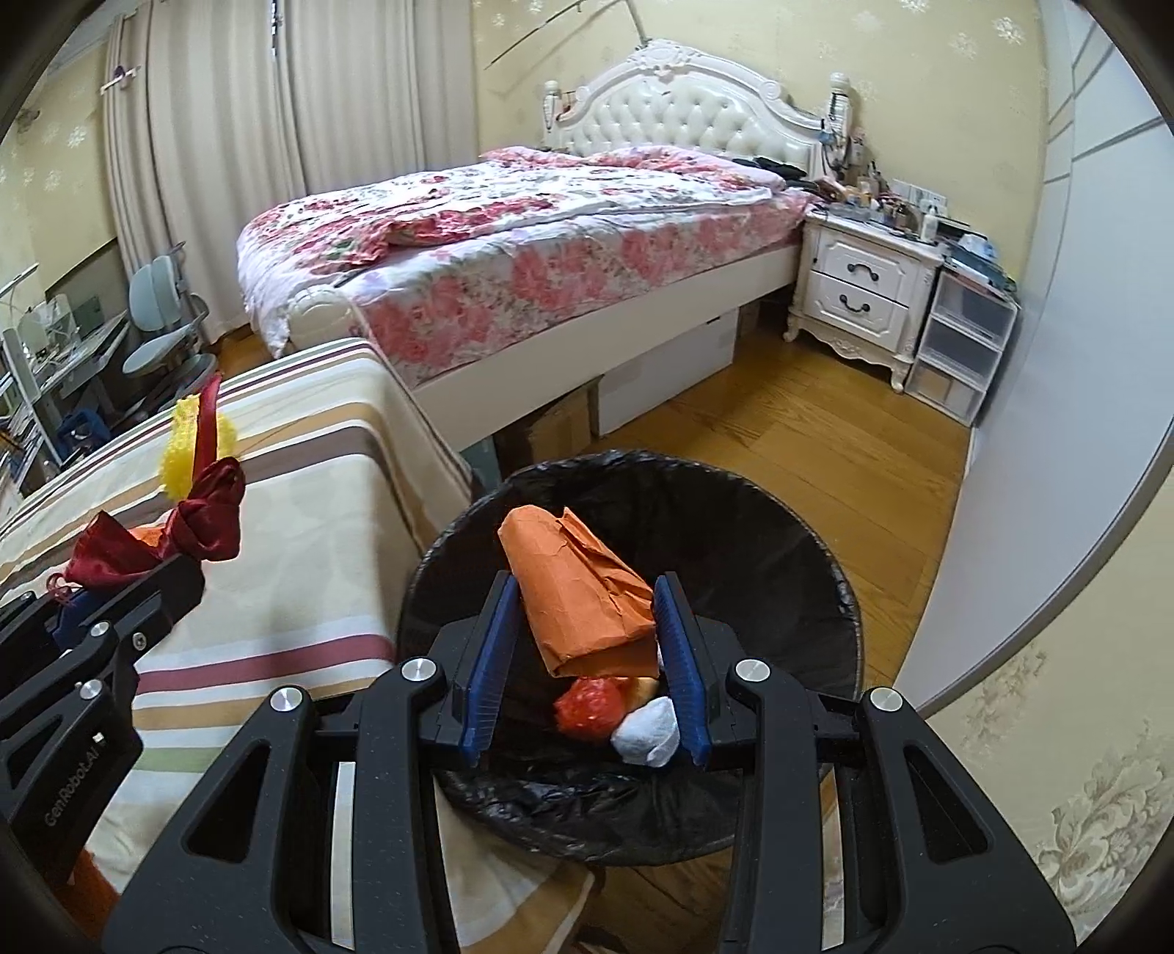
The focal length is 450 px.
Prompt: how wide would u say the orange paper wad near (588, 610) is
Report lengths in centimeters. No need to be exact.
Response: About 3 cm.

Prompt: What's the z-distance of the orange paper wad near (588, 610) from the camera, in centimeters? No need to be exact.
Response: About 11 cm.

Prompt: what depth is the white nightstand near (866, 282) at
Report lengths in centimeters. No need to be exact.
Response: About 128 cm.

Prompt: How far off is the white nightstand near (866, 282) from the orange paper wad near (588, 610), in centimeters? No need to be exact.
Response: About 168 cm.

Prompt: Determine the length of the orange paper wad near (588, 610). Report lengths in centimeters. No need to be exact.
Response: About 4 cm.

